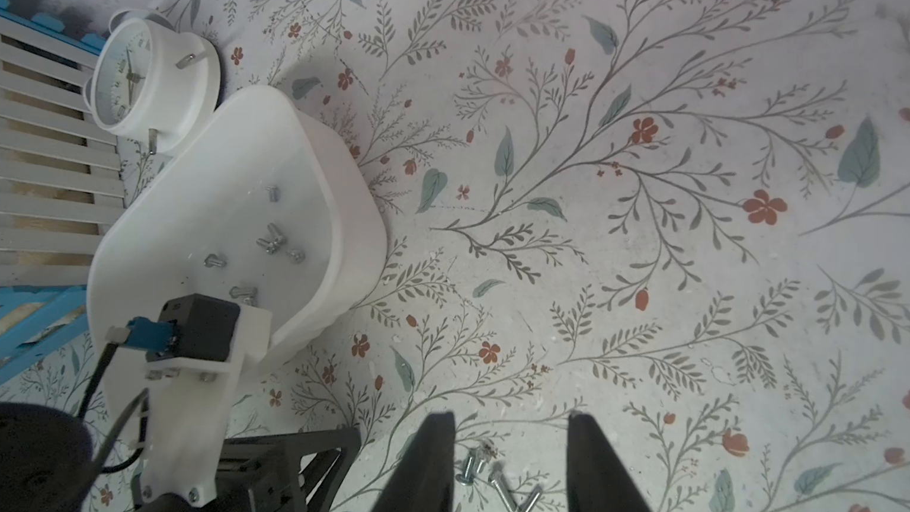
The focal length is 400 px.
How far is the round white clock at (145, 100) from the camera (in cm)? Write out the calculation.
Physical span ≈ 9.8 cm
Edge pixels: (128, 137), (178, 33)
Span in the image = √((178 - 128)² + (137 - 33)²) = 115 px
Depth = focal length · physical span / span in the image = 400 · 9.8 / 115 = 34.1 cm
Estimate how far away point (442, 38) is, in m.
0.302
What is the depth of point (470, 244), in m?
0.275
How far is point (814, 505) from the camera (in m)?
0.193
